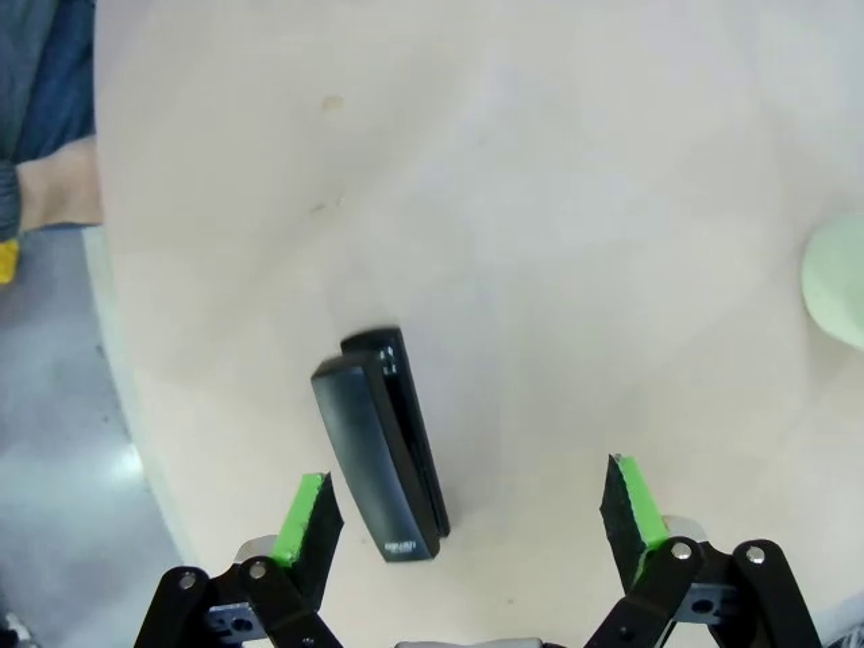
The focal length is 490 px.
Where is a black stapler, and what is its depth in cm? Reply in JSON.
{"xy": [365, 385], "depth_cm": 20.6}
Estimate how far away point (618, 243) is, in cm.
22.3
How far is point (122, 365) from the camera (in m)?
1.319
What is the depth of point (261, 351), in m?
0.272
